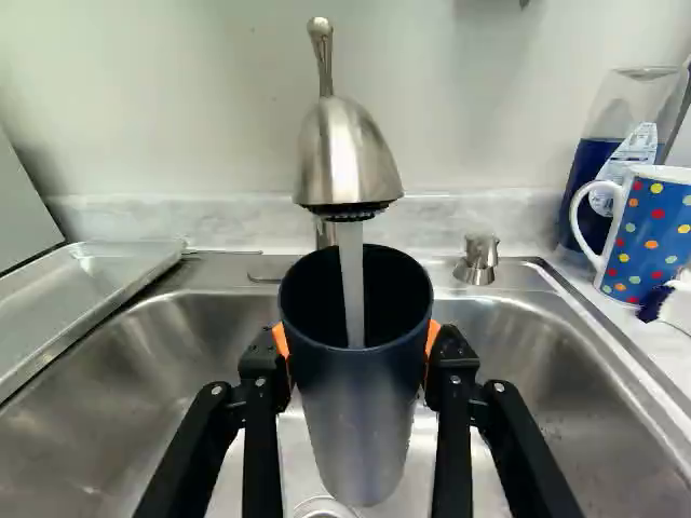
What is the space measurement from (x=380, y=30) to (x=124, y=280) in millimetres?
503

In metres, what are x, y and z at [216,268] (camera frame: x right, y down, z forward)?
(-0.219, -0.003, 0.405)

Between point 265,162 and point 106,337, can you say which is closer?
point 106,337

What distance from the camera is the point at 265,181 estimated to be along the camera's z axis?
424 mm

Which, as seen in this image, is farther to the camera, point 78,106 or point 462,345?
point 78,106

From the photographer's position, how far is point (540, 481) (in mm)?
81

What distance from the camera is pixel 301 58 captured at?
1.103 ft

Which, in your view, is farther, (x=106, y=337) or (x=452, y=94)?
(x=452, y=94)

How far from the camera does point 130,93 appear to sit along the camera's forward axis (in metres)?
0.37

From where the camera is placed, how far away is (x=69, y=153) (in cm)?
41.9

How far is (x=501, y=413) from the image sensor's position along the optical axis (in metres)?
0.11

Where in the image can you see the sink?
[129, 366]

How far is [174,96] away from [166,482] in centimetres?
47.7

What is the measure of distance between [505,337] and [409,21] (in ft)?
1.33

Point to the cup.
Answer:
(360,405)

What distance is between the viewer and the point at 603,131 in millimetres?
315

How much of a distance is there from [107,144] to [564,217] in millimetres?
704

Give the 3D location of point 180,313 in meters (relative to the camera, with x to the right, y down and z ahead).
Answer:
(-0.245, 0.061, 0.359)

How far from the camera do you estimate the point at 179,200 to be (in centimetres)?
42.8

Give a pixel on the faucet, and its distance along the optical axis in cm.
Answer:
(347, 151), 11.3 cm
